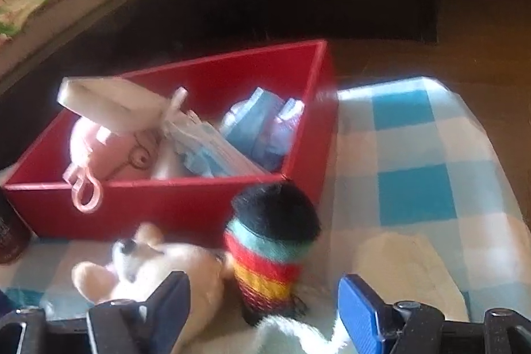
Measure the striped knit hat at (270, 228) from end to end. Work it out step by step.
Actual span ≈ 6.7 cm
Opposite edges: (258, 184), (292, 306)
Span in the image = √((292 − 258)² + (306 − 184)²) = 127 px
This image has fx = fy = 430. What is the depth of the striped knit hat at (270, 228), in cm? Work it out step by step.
Distance = focal length × actual span / span in the image = 430 × 6.7 / 127 = 22.7 cm
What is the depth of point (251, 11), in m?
1.100
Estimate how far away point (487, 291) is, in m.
0.220
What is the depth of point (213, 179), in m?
0.256
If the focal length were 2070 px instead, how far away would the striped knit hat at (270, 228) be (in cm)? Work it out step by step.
Distance = focal length × actual span / span in the image = 2070 × 6.7 / 127 = 109.2 cm
